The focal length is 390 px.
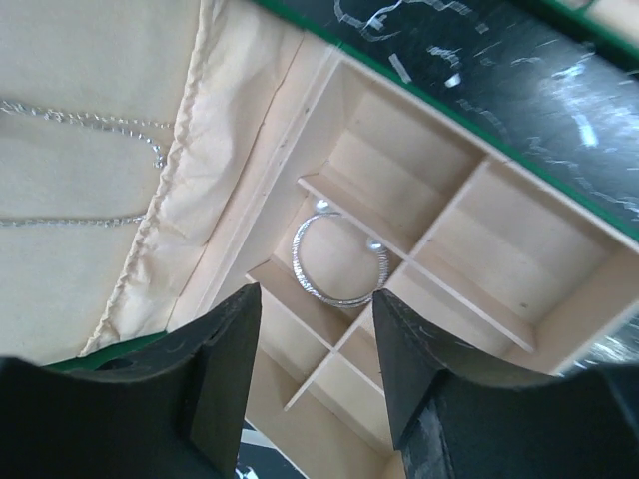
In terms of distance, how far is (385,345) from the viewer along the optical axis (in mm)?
114

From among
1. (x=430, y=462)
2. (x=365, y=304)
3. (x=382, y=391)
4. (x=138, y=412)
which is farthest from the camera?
(x=365, y=304)

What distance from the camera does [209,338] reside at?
88 mm

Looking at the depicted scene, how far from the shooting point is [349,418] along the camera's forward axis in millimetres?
293

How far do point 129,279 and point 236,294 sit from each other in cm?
11.6

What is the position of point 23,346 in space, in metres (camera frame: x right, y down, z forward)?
(-0.157, 0.055, 0.203)

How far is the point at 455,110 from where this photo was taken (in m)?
0.217

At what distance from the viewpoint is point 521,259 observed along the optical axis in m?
0.216

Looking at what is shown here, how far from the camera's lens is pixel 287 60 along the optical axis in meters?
0.183

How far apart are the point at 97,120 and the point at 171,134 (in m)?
0.032

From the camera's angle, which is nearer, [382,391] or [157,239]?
[157,239]

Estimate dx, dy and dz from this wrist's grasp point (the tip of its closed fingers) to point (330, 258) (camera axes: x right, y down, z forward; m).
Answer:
(0.009, -0.008, 0.119)

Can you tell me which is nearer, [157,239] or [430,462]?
[430,462]

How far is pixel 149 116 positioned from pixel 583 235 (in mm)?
218

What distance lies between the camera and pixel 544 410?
4.2cm

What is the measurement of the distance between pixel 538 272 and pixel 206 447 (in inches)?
7.85

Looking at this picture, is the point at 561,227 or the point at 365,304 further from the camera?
the point at 365,304

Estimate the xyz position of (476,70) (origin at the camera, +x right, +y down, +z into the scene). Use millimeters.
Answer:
(84, -93, 208)

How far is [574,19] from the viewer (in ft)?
0.580

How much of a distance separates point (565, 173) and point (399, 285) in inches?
4.39

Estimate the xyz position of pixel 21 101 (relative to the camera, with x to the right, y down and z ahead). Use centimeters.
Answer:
(-10.1, -4.8, 13.0)

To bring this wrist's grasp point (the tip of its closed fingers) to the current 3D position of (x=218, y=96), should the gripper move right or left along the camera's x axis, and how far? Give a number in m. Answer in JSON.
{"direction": "left", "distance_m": 0.042}

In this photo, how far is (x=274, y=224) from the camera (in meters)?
0.246

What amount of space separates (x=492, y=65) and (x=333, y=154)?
0.101 m

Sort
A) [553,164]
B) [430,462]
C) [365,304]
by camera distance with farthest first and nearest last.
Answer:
[365,304], [553,164], [430,462]

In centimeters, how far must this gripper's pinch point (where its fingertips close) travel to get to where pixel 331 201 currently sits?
8.7

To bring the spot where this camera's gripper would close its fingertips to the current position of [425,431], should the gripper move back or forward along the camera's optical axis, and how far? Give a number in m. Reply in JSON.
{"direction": "back", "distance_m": 0.076}
